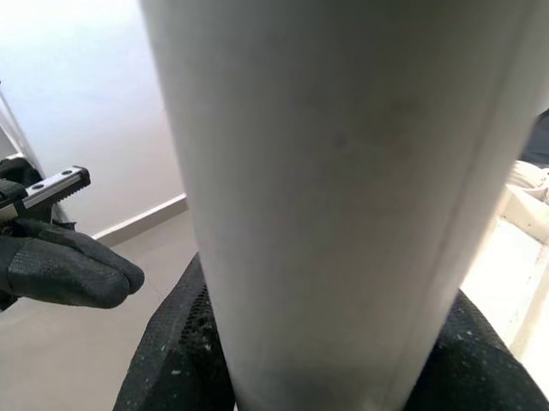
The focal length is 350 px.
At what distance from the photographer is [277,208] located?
4.8 centimetres

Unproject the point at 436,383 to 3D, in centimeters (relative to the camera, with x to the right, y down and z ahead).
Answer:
(2.8, 3.2, 6.0)

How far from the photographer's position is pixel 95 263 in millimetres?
191

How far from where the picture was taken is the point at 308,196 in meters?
0.05

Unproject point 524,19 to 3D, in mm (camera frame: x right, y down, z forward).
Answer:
(28, -21, 39)

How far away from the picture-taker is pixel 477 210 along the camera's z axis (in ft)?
0.17

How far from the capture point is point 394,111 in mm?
40

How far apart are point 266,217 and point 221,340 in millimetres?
27

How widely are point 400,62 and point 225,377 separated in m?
0.06

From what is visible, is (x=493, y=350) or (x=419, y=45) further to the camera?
(x=493, y=350)

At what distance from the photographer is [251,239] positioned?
0.05 metres

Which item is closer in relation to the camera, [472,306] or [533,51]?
[533,51]

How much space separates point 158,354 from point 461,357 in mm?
53

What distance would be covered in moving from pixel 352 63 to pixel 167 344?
0.05 m

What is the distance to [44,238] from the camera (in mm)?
188

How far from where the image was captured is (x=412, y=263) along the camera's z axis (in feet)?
0.17

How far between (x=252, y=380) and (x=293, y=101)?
48mm

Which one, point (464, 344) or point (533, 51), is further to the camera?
point (464, 344)

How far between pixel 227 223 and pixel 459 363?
0.154 feet

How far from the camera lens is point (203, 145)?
0.05 metres

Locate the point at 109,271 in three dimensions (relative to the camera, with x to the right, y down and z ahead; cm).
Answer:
(-9.4, 3.8, 19.2)
